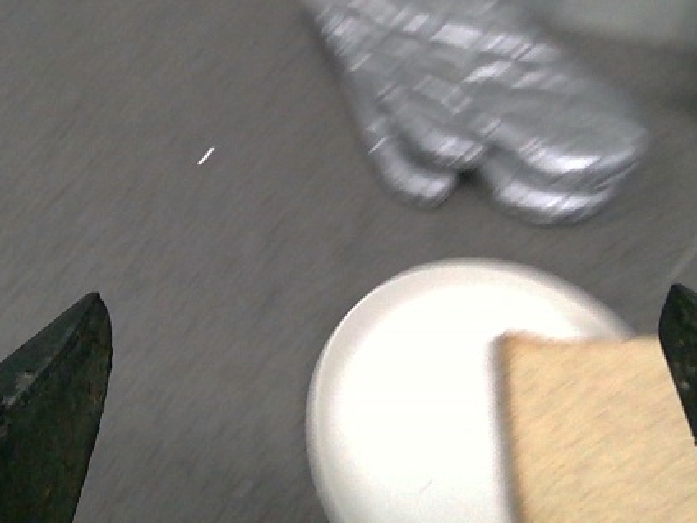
(1) Does the plate at x=418, y=411 lie closer than 51cm to the tips of the claw? Return a boolean.
Solution: true
